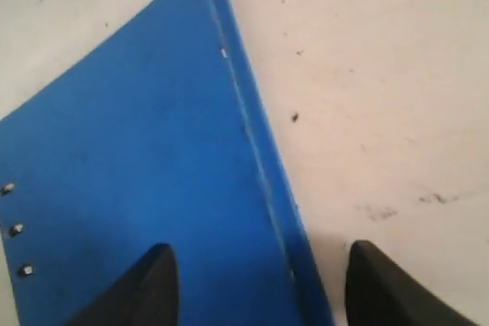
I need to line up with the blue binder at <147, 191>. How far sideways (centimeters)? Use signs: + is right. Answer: -4.1
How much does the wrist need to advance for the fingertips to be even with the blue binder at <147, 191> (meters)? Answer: 0.049
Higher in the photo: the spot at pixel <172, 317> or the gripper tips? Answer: the gripper tips
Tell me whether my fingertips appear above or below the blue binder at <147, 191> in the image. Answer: below
